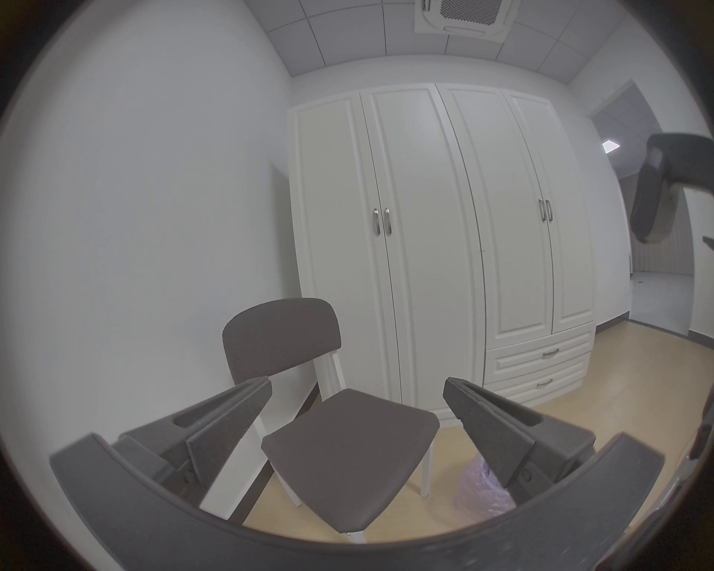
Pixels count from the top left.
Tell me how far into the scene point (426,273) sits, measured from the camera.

It's roughly 0.756 meters from the lens.

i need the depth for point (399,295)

0.781 meters.

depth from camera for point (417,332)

Its depth is about 0.785 meters.

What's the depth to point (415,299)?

The depth is 0.773 meters.

